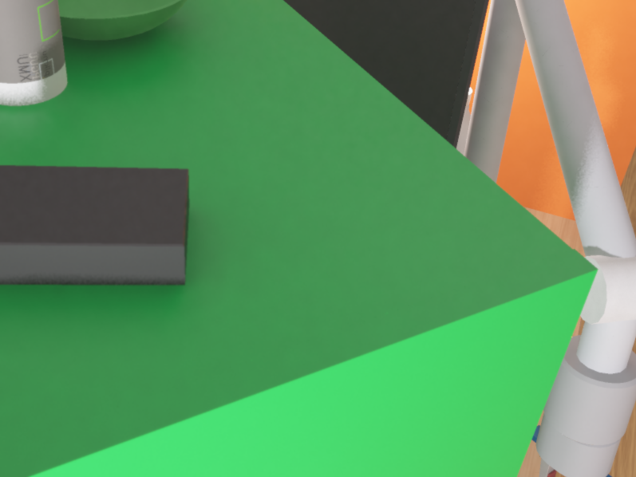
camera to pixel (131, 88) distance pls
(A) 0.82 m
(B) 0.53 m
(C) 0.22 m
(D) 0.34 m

B

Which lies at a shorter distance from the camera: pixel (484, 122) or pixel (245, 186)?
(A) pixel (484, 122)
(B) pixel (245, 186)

B

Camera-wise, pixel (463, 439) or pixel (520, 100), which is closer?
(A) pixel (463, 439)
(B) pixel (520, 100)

A

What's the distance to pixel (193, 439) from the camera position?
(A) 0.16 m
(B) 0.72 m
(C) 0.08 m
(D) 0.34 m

D

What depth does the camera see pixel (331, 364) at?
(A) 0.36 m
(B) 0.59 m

A

